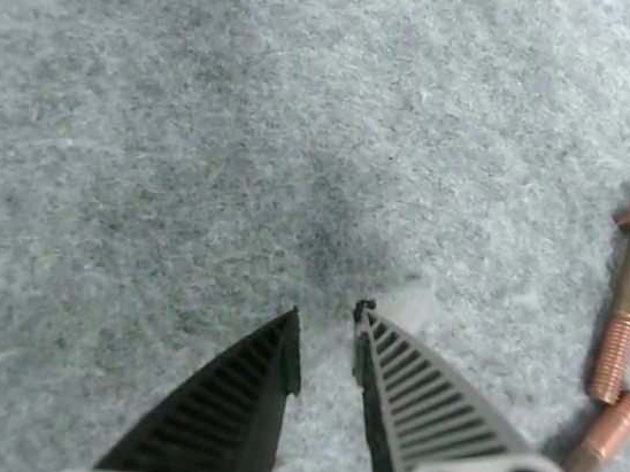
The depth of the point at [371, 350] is 11.0 centimetres.
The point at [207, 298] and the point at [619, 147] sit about 15.8 centimetres from each other.
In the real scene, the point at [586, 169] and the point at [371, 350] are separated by 12.3 centimetres, point to point.
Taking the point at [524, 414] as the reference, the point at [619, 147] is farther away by 3.5 centimetres.
